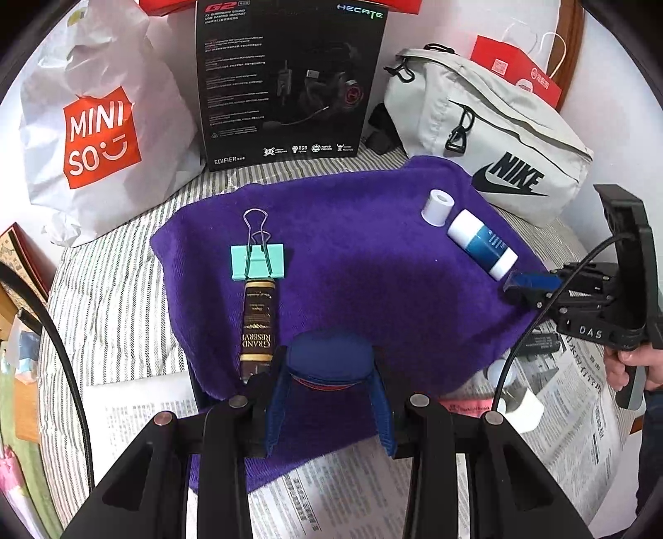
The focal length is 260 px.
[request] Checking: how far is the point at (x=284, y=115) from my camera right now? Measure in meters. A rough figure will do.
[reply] Somewhere near 0.25 meters.
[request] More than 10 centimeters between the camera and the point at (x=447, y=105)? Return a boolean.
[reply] True
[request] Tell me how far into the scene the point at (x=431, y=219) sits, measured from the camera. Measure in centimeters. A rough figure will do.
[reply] About 26 centimeters from the camera.
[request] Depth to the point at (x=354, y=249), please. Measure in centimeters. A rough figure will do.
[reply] The point at (x=354, y=249) sits about 22 centimeters away.
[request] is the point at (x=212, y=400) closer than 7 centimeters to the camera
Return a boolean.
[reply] False
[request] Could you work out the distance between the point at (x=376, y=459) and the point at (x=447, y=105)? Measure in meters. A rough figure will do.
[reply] Approximately 0.37 meters.
